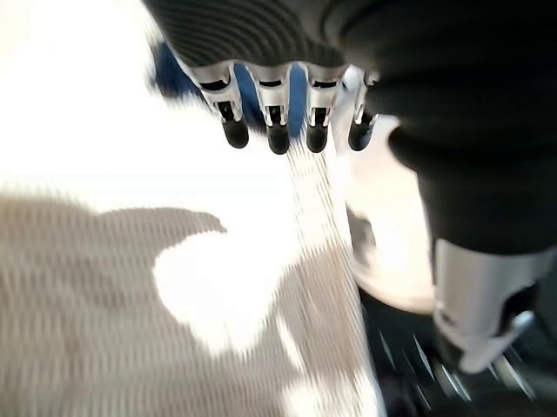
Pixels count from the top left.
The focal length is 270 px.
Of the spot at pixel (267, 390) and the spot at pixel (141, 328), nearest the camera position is the spot at pixel (141, 328).
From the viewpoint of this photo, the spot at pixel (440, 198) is 7 cm away.
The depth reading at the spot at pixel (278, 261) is 30 cm.
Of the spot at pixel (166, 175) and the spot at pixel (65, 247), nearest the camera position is the spot at pixel (65, 247).
